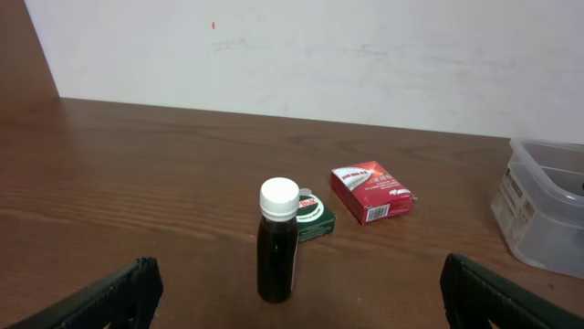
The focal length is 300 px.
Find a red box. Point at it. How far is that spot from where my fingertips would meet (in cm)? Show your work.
Where the fingertips would meet: pixel (290, 269), depth ≈ 9.5 cm
Red box: pixel (376, 196), depth ≈ 35.1 cm
Ahead = object depth − fingertip depth = 35.1 − 9.5 = 25.6 cm
Right of the fingertips ≈ 9.9 cm
Down from the fingertips ≈ 0.4 cm
Straight-line distance = √(ahead² + right² + down²) = √(25.6² + 9.9² + 0.4²) = 27.5 cm
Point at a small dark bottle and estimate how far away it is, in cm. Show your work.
Pixel: (278, 193)
Edges: (257, 239), (296, 240)
Size in pixels = √((296 − 257)² + (240 − 239)²) = 39 px
Actual size ≈ 3.0 cm
Depth = focal length × actual size / size in pixels = 300 × 3.0 / 39 = 23.1 cm
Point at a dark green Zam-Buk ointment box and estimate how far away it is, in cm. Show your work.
Pixel: (315, 217)
Edges: (314, 194), (317, 235)
Size in pixels = √((317 − 314)² + (235 − 194)²) = 41 px
Actual size ≈ 4.7 cm
Depth = focal length × actual size / size in pixels = 300 × 4.7 / 41 = 34.4 cm
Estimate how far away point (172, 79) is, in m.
0.59
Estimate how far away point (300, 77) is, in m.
0.57
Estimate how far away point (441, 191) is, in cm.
42.6
